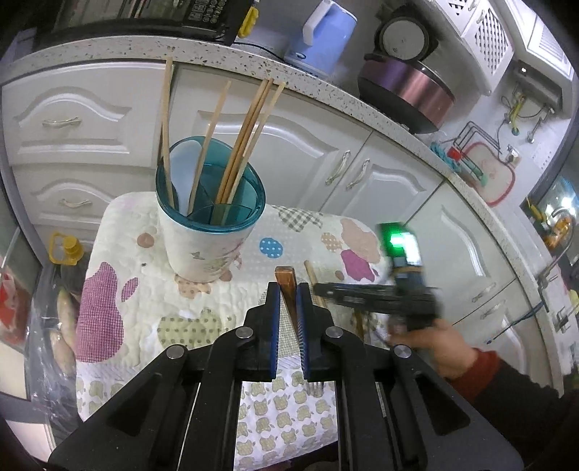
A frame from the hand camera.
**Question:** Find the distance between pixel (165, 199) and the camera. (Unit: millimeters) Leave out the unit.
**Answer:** 183

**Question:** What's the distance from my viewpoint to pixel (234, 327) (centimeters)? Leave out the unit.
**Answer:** 24.9

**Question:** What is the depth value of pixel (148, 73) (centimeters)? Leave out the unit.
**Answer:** 23.0

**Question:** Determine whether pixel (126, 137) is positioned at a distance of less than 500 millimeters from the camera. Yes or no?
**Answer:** Yes

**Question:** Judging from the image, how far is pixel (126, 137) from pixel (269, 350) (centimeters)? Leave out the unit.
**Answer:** 43.1

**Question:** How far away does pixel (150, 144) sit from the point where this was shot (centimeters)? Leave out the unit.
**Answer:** 33.4

